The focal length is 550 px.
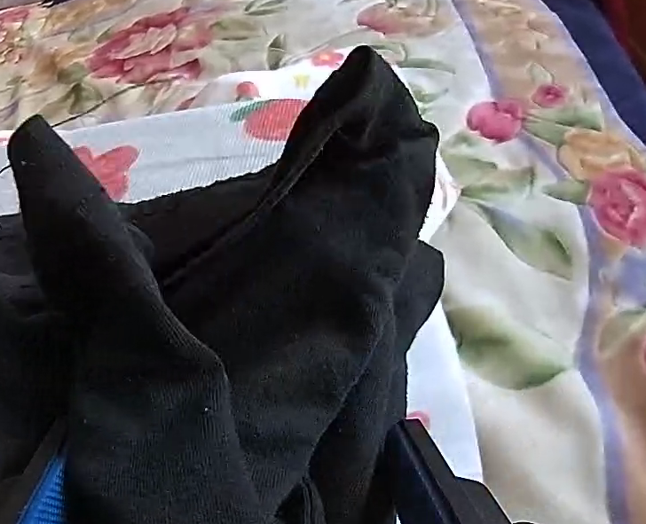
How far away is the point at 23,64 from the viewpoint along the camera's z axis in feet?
3.37

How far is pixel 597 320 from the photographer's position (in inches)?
19.31

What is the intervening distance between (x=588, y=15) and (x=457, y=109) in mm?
424

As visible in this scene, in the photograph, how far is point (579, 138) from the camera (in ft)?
2.14

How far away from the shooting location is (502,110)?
695 millimetres

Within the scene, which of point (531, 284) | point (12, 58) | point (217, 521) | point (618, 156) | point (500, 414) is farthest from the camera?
point (12, 58)

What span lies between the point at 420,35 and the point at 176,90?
40.2cm

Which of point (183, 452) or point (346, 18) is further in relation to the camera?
point (346, 18)

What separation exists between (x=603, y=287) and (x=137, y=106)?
0.70 meters

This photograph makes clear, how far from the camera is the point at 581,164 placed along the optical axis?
62.3 centimetres

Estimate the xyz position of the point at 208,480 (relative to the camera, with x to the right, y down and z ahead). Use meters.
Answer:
(-0.020, 0.040, 0.093)

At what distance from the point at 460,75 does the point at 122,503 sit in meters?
0.77

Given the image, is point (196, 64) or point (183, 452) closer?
point (183, 452)

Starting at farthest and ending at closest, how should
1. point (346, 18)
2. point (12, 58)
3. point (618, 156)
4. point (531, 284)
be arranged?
point (12, 58)
point (346, 18)
point (618, 156)
point (531, 284)

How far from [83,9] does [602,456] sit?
53.60 inches

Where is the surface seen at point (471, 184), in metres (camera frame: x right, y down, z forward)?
(0.174, -0.090, 0.620)

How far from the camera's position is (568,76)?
73.0 cm

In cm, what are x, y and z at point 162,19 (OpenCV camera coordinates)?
(-31.2, -50.2, 101.5)

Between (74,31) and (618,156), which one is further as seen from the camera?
(74,31)

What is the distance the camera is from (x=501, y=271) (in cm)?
54.1

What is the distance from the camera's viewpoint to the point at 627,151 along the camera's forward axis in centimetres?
63.0

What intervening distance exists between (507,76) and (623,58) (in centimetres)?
26.6

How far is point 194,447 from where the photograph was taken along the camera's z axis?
0.312 feet
